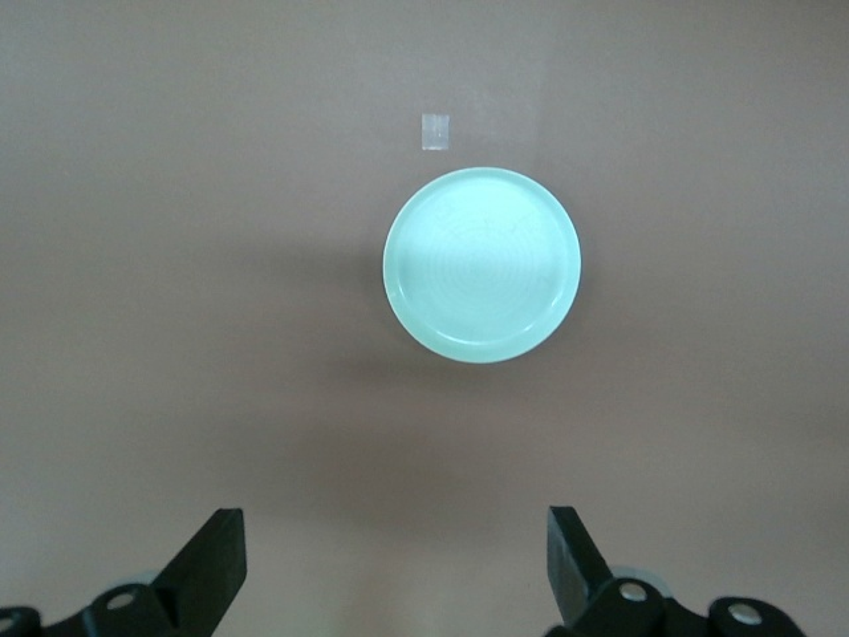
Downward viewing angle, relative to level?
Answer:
74 degrees
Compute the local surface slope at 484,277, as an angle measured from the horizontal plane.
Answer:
1 degree
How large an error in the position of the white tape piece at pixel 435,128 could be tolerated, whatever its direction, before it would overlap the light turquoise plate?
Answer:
2 cm
